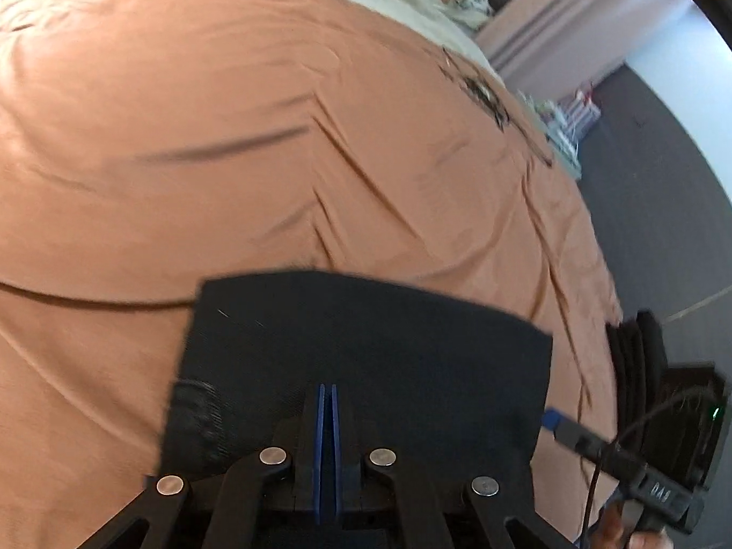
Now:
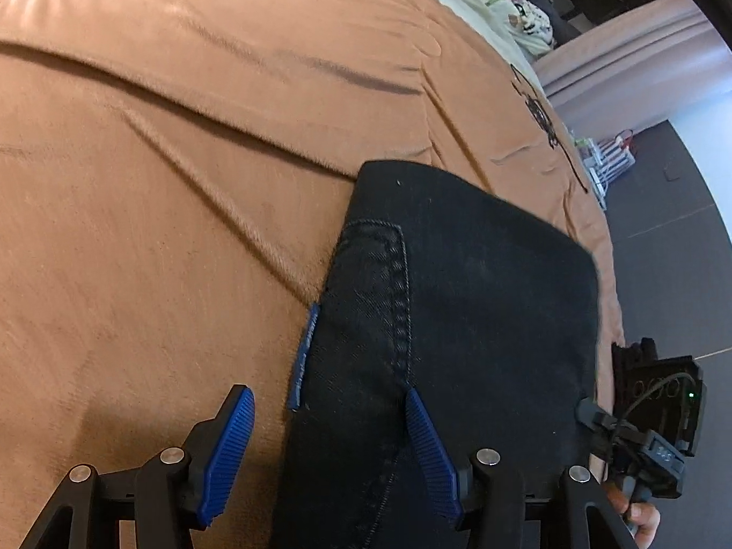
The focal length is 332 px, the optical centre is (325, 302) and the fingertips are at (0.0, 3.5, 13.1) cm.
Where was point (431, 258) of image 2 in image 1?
[255, 410]
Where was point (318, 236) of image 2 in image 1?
[156, 386]
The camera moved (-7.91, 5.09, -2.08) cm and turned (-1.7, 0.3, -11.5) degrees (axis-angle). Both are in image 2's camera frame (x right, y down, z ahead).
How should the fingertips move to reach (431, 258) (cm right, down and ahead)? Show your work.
Same point in image 1: (255, 410)
Lens distortion: small
Corrected for the turn = (255, 410) rotated by (1.7, -0.3, 11.5) degrees = (235, 383)
Shift in x = 235 - 431 = -196 px
Pixels from centre = 235 - 325 = -90 px
Depth = (focal length * move right - pixels from centre * move ahead) / shift = (332 * (-7.91) - (-90) * (-2.08)) / (-196) = (-2626.12 - 187.2) / (-196) = -2813.32 / (-196) = 14.4 cm
Right of the camera ~ 4.8 cm
Down from the camera ~ -2.0 cm
From the fingertips = (right, down, depth) - fingertips = (4.8, -2.0, 14.4) - (0.0, 3.5, 13.1) = (4.8, -5.5, 1.3) cm
Is that point where the fingertips would close? no
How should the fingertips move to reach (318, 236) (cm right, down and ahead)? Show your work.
Same point in image 1: (156, 386)
Lens distortion: too large to triangulate
Depth ~ 15.7 cm
Right of the camera = (x - centre x) * depth / focal length = (318 - 325) * 15.7 / 332 = -0.3 cm
Down from the camera = (y - centre y) * depth / focal length = (236 - 302) * 15.7 / 332 = -3.1 cm
From the fingertips = (right, down, depth) - fingertips = (-0.3, -3.1, 15.7) - (0.0, 3.5, 13.1) = (-0.3, -6.6, 2.6) cm
Is that point where the fingertips would close? no
